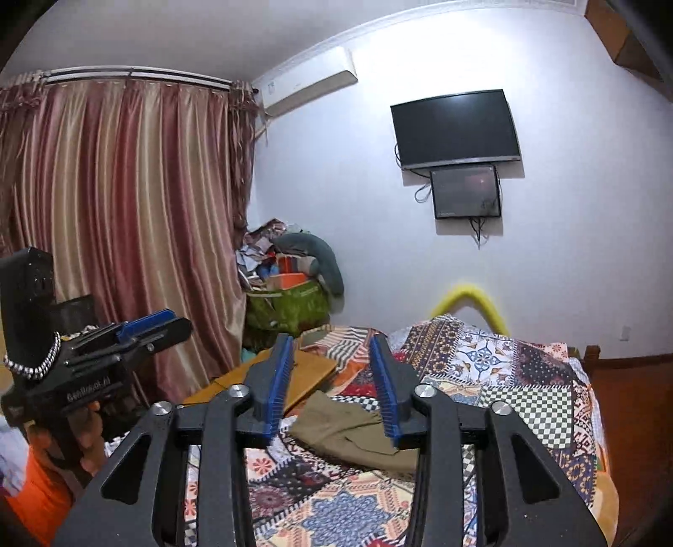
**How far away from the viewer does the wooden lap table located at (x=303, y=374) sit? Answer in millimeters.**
approx. 897 mm

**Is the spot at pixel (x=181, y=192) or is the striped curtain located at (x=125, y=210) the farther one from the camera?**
the spot at pixel (x=181, y=192)

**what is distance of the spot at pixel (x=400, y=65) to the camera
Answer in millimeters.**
approx. 1253 mm

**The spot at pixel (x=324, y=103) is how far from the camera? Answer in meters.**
approx. 1.656 m

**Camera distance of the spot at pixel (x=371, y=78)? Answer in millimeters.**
approx. 1397 mm

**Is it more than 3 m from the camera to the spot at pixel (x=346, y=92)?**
no

